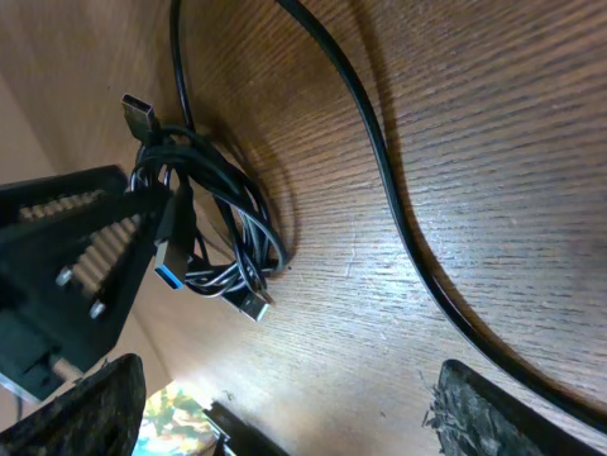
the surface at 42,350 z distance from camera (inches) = 6.3
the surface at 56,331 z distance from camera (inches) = 6.3
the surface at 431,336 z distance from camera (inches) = 5.5
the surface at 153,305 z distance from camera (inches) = 23.2
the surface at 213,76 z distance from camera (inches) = 6.8
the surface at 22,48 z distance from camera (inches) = 18.9
